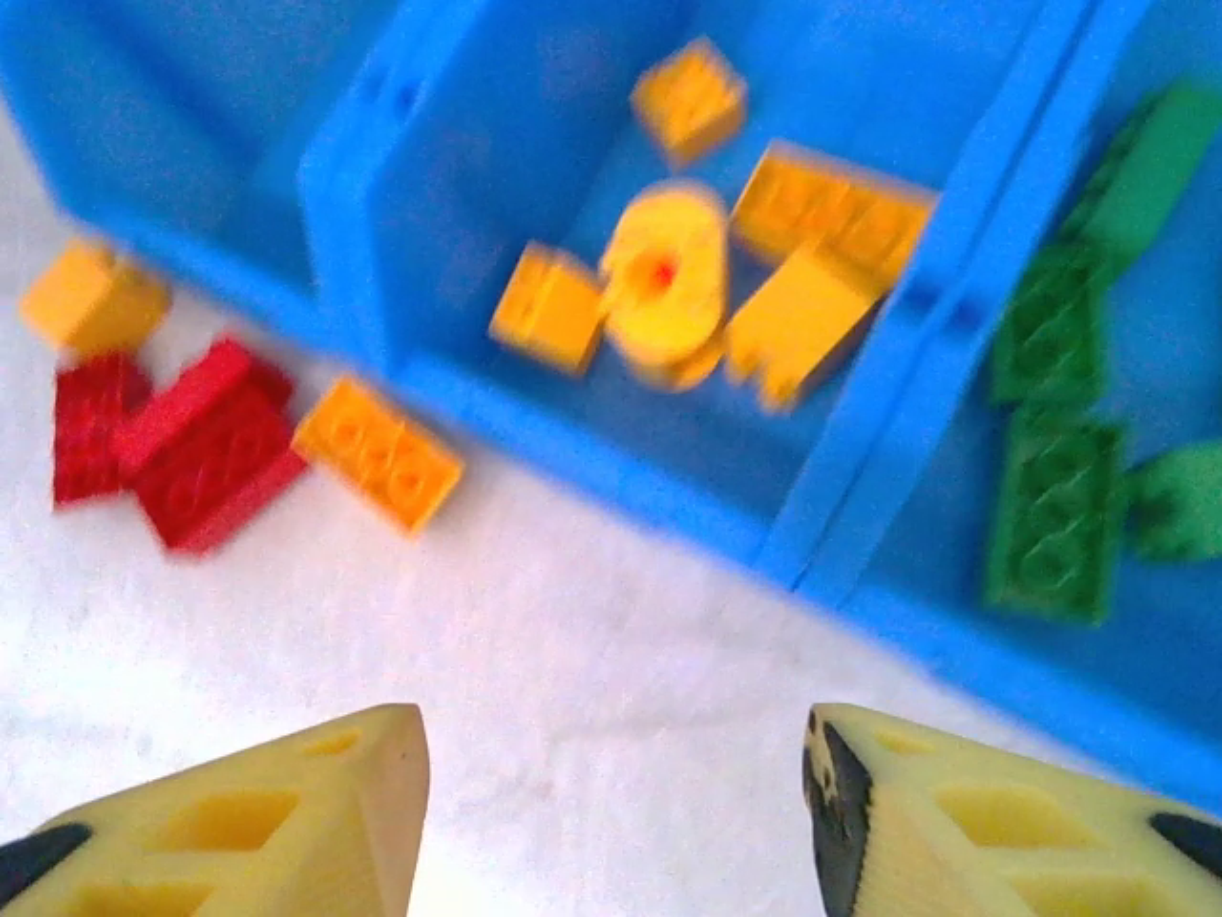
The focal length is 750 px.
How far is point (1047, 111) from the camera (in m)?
0.16
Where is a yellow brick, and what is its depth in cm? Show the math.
Location: (690, 100)
Edge pixels: (664, 60), (719, 142)
Apparent span = √((719 − 664)² + (142 − 60)²) = 99 px
True span ≈ 3.9 cm
Distance = focal length × true span / apparent span = 750 × 3.9 / 99 = 29.5 cm
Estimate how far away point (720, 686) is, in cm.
25.5
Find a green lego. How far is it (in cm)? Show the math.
Location: (1058, 524)
Edge pixels: (1043, 614), (1076, 418)
Apparent span = √((1076 − 1043)² + (614 − 418)²) = 199 px
True span ≈ 6.2 cm
Distance = focal length × true span / apparent span = 750 × 6.2 / 199 = 23.4 cm
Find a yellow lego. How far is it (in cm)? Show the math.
Location: (388, 457)
Edge pixels: (355, 485), (405, 417)
Apparent span = √((405 − 355)² + (485 − 417)²) = 84 px
True span ≈ 3.1 cm
Distance = focal length × true span / apparent span = 750 × 3.1 / 84 = 27.7 cm
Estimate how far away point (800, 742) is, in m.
0.25
